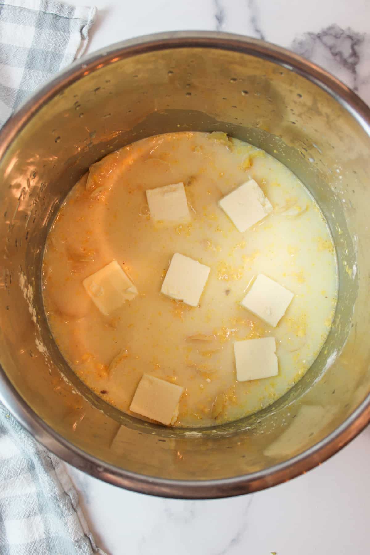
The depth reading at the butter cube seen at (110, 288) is 19.1 inches.
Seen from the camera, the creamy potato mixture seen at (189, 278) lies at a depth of 19.0 inches.
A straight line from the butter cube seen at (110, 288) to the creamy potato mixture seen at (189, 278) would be 2.3 inches long.
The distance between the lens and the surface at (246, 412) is 19.2 inches.
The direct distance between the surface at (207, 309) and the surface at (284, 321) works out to 2.3 inches.
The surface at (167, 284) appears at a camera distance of 19.0 inches.
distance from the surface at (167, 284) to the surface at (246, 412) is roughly 4.4 inches
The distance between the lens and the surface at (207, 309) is 19.4 inches.
